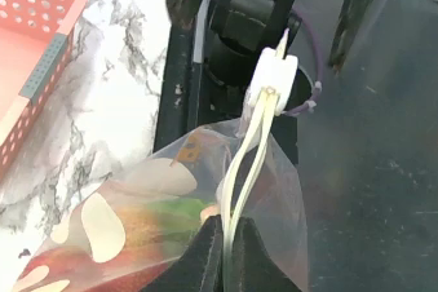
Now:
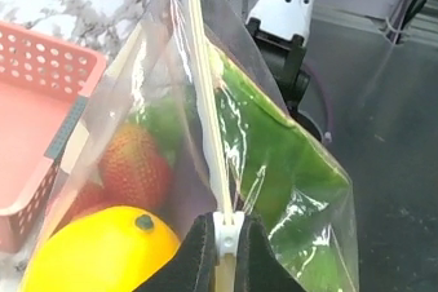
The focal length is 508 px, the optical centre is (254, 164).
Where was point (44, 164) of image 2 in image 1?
[19, 104]
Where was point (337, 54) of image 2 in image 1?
[330, 2]
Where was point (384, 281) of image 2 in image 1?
[371, 233]
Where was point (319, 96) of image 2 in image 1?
[310, 43]
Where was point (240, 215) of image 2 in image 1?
moved
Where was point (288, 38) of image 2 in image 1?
out of view
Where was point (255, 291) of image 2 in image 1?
on the gripper
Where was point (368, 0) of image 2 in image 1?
out of view
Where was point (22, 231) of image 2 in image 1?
out of view
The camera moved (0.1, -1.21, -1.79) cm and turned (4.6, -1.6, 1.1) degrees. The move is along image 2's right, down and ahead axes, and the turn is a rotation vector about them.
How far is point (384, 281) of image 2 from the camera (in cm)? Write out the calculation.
In image 1: (371, 233)
Lens distortion: small
Corrected for the turn = (371, 233) rotated by (-4.6, 1.6, -1.1) degrees = (390, 273)
Shift in y = 273 - 281 = -8 px, too small to triangulate
Depth by eye ≈ 54.6 cm
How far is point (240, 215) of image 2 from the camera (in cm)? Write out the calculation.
In image 1: it moved, so can't triangulate
Depth by eye ≈ 14.5 cm
